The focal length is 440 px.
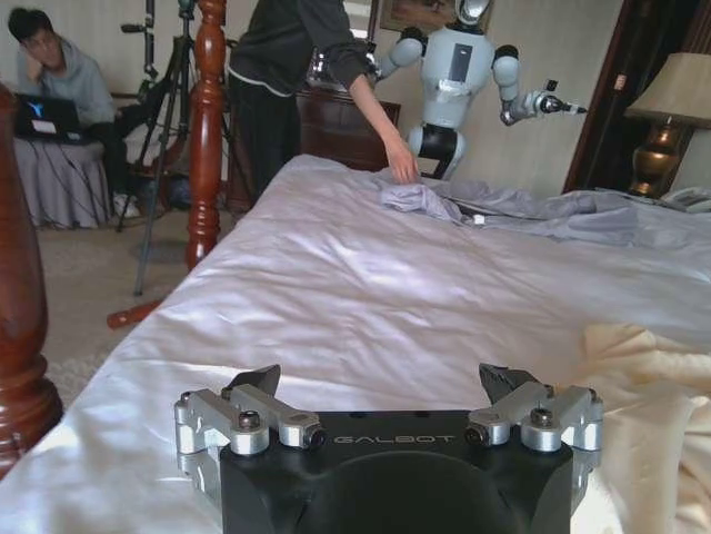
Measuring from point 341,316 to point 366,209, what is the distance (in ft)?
1.97

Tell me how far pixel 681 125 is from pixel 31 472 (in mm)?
2940

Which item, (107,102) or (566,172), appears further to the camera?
(566,172)

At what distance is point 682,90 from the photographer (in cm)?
217.9

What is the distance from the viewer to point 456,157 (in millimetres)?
2040

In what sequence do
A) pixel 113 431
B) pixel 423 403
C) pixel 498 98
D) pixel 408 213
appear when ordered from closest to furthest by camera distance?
1. pixel 113 431
2. pixel 423 403
3. pixel 408 213
4. pixel 498 98

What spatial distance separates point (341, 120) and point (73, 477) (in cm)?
303.8

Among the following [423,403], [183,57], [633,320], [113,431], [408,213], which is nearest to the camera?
[113,431]

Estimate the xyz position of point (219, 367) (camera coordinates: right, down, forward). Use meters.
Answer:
(-0.129, 0.088, 0.405)

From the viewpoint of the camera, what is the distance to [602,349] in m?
0.55

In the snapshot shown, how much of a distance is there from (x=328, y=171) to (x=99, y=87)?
76.99 inches

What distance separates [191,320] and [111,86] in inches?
144.52

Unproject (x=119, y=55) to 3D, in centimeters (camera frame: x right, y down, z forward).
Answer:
(-180.6, -164.8, 327.6)

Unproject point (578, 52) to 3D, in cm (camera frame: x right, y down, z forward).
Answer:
(171.3, -171.3, 337.6)

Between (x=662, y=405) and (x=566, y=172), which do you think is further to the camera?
(x=566, y=172)

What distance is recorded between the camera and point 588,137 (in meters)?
3.52

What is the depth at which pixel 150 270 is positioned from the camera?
6.683 ft

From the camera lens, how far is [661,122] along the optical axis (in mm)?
2344

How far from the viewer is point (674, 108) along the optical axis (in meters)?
2.18

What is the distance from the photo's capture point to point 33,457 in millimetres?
292

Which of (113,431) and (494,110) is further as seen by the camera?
(494,110)

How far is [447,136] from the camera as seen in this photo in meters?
1.99

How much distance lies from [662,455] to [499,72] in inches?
74.25
